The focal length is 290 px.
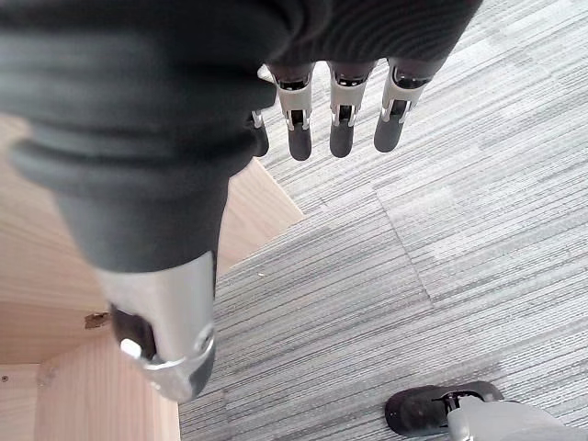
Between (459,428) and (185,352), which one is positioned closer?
(185,352)

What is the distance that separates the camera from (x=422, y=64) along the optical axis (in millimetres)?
108

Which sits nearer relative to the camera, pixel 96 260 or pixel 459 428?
pixel 96 260

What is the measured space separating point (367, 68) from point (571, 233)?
59.8 cm

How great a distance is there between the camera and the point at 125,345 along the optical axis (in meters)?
0.076

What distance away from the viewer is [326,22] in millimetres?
69

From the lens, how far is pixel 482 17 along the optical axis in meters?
0.701

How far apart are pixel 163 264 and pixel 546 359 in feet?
2.043

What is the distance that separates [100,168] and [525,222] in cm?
67.2

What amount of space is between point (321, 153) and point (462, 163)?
0.996ft

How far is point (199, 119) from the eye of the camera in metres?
0.051

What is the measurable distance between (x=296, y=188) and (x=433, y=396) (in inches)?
19.23

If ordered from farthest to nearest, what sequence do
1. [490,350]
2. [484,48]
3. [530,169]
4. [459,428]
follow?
[484,48], [530,169], [490,350], [459,428]

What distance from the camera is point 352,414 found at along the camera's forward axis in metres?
0.521

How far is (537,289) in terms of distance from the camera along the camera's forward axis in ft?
1.599

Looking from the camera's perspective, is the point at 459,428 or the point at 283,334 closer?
the point at 459,428

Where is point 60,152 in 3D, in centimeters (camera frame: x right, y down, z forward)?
(-3.7, -1.4, 5.0)

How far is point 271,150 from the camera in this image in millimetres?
775

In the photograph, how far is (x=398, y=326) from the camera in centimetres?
53.7

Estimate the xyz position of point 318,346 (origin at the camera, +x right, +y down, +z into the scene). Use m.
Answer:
(0.075, 0.222, 0.572)

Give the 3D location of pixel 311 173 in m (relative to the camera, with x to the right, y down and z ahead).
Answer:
(0.078, -0.150, 0.709)

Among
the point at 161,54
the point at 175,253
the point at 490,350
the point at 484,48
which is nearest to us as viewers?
the point at 161,54

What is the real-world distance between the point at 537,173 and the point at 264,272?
0.573 metres
